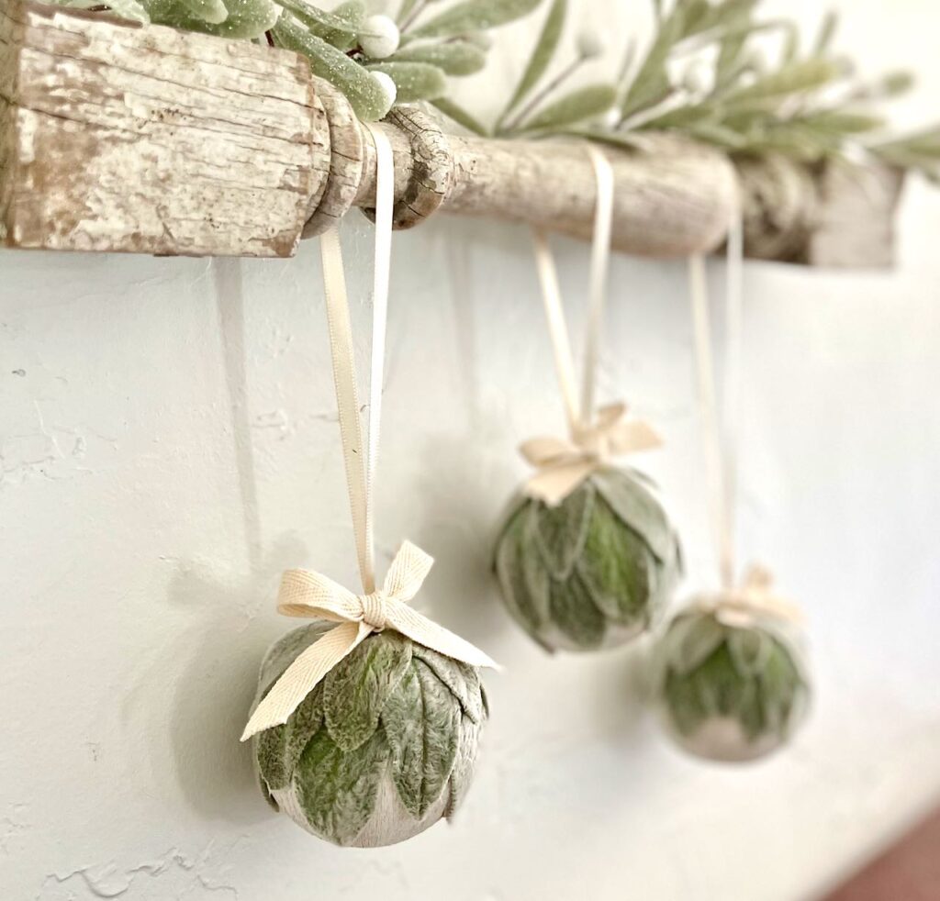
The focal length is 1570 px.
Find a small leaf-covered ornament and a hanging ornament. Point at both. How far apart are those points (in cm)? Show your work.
Small leaf-covered ornament: pixel (371, 739), depth ≈ 46.3 cm
Hanging ornament: pixel (365, 652), depth ≈ 47.2 cm
Difference in the image plane ≈ 2.5 cm
Depth difference = 47.2 - 46.3 = 0.9 cm
Distance = sqrt(difference in the image plane^2 + depth difference^2) = sqrt(2.5^2 + 0.9^2) = 2.7 cm
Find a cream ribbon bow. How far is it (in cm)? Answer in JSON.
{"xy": [352, 629], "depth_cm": 48.0}
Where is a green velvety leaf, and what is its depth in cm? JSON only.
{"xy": [421, 738], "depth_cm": 46.7}
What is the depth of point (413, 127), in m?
0.488
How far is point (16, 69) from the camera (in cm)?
40.9
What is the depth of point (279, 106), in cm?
44.9
